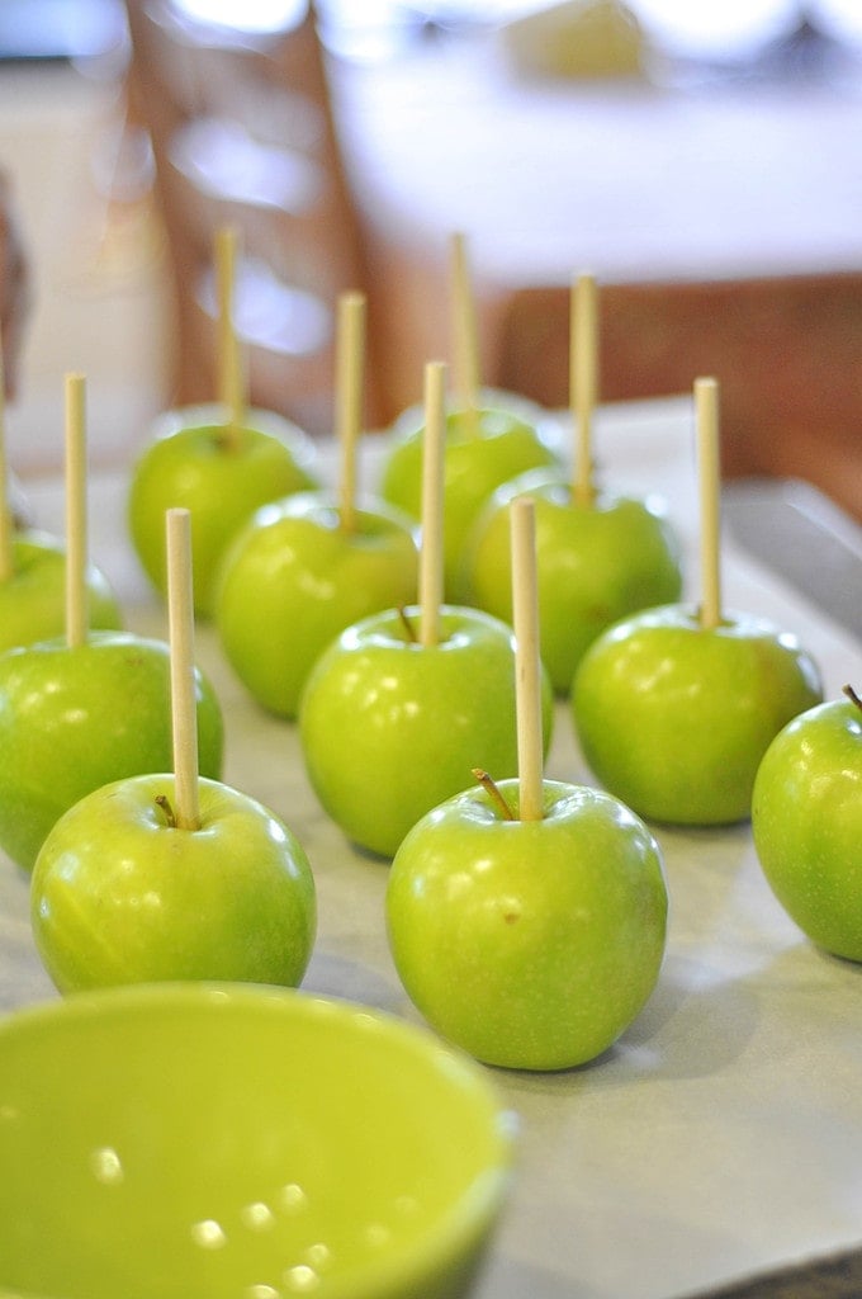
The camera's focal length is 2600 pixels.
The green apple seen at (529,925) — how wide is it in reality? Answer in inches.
3.1 inches
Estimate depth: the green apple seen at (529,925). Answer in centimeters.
69.1 centimeters
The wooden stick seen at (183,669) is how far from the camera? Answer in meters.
0.698 meters
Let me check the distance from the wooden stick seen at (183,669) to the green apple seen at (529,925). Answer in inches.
4.5 inches
